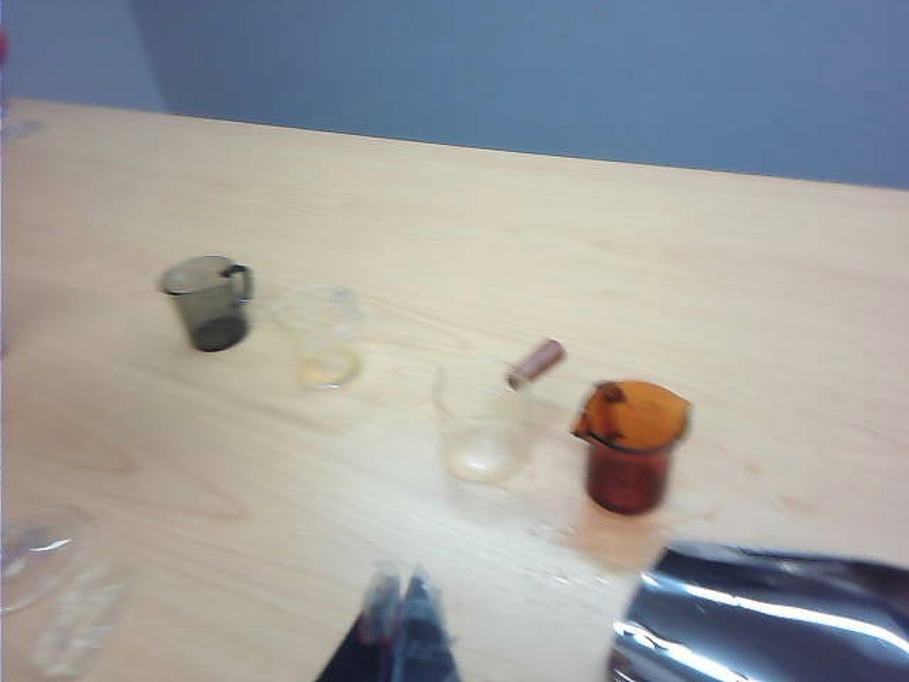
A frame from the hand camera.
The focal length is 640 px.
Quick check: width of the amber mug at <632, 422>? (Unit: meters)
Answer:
0.053 m.
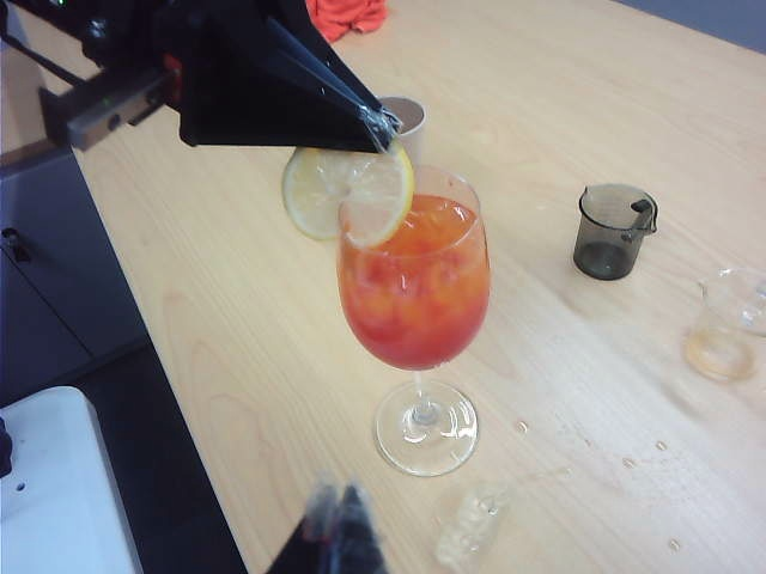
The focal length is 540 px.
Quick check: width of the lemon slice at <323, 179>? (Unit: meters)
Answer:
0.039 m.
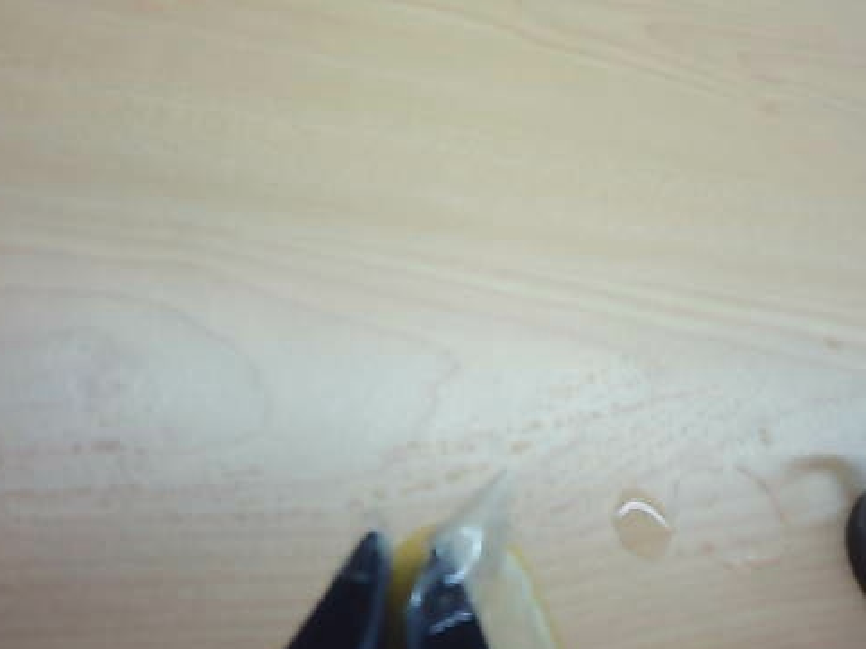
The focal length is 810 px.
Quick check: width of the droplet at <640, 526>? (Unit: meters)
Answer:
0.018 m.
